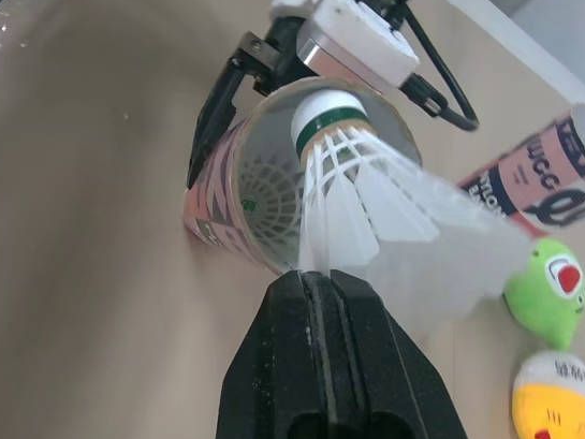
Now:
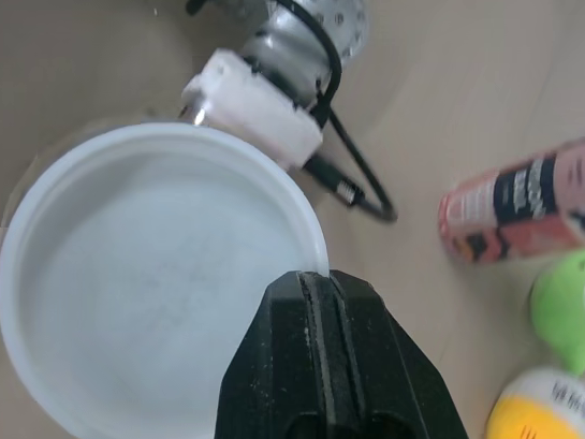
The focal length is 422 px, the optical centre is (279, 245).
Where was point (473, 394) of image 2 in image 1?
[492, 394]
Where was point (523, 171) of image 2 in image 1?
[474, 184]
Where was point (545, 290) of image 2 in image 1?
[515, 284]
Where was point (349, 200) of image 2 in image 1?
moved
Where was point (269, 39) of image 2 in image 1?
moved
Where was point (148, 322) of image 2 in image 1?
hidden
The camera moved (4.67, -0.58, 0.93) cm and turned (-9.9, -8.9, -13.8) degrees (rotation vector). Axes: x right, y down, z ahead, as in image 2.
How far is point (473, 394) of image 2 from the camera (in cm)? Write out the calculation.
Match in image 1: (492, 394)
Lens distortion: small
With the camera's turn undone = (492, 394) rotated by (9.9, 8.9, 13.8) degrees = (530, 381)
Disparity in x = 530 - 473 = 57 px
Pixels from centre = 530 - 279 = 251 px
Depth = (focal length * move right - pixels from centre * move ahead) / disparity = (422 * 4.67 - 251 * 0.93) / 57 = (1970.74 - 233.43) / 57 = 1737.31 / 57 = 30.5 cm
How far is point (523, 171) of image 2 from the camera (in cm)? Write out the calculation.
Match in image 1: (474, 184)
Lens distortion: small
With the camera's turn undone = (474, 184) rotated by (9.9, 8.9, 13.8) degrees = (588, 162)
Disparity in x = 588 - 523 = 65 px
Pixels from centre = 588 - 279 = 309 px
Depth = (focal length * move right - pixels from centre * move ahead) / disparity = (422 * 4.67 - 309 * 0.93) / 65 = (1970.74 - 287.37) / 65 = 1683.37 / 65 = 25.9 cm
